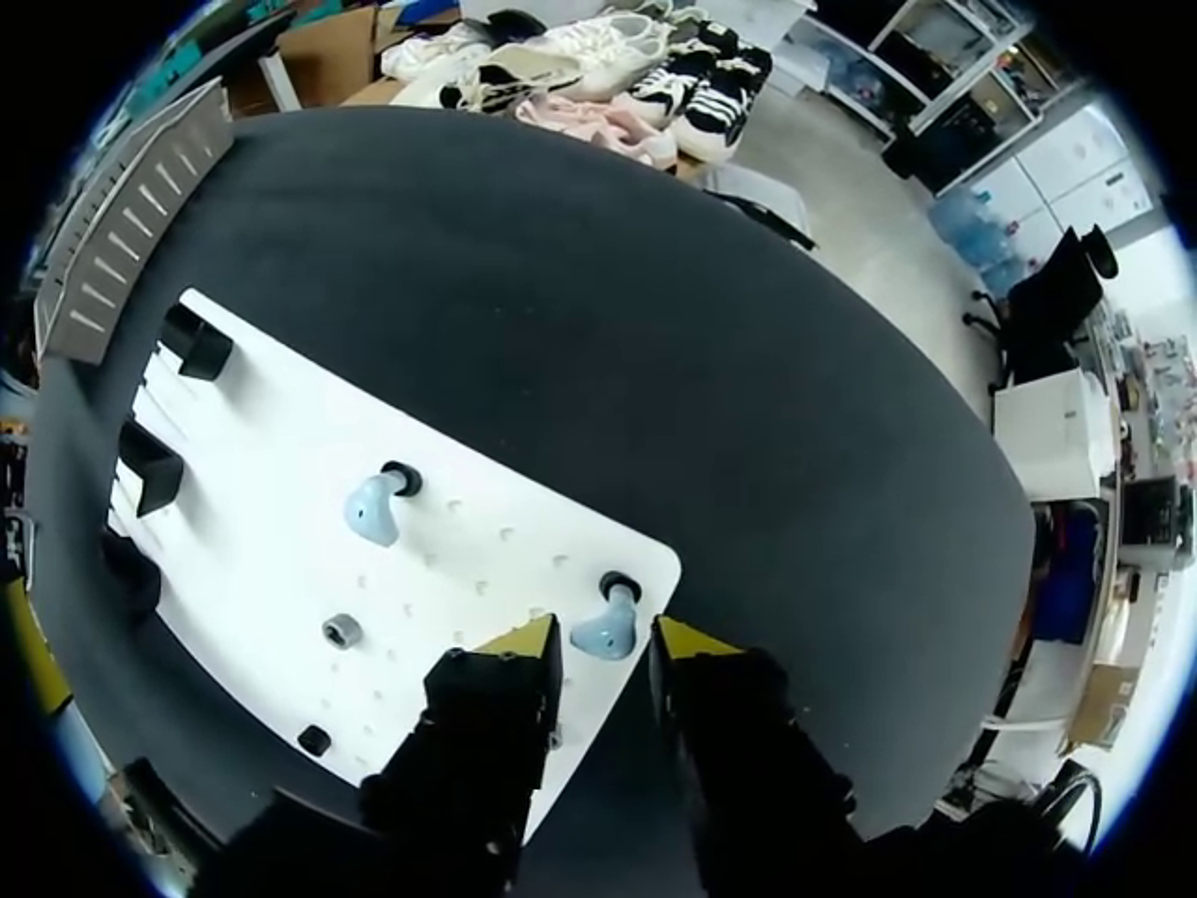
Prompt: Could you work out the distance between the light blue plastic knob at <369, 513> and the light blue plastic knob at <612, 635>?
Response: approx. 7.1 cm

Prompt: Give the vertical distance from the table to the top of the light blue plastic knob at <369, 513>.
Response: approx. 4.2 cm

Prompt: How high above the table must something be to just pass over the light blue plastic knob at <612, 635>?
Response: approx. 4.1 cm

